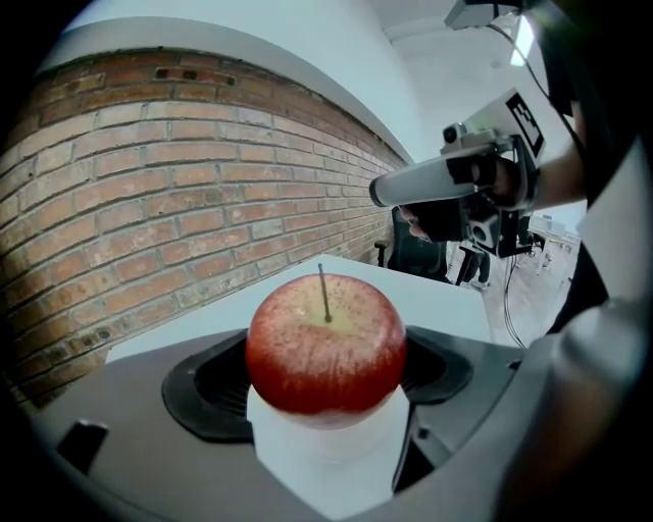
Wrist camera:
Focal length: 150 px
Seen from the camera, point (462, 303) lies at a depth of 0.304 metres.
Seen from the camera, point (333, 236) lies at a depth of 0.730 metres.
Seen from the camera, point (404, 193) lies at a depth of 0.100 metres.
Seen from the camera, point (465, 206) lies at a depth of 0.130 metres.
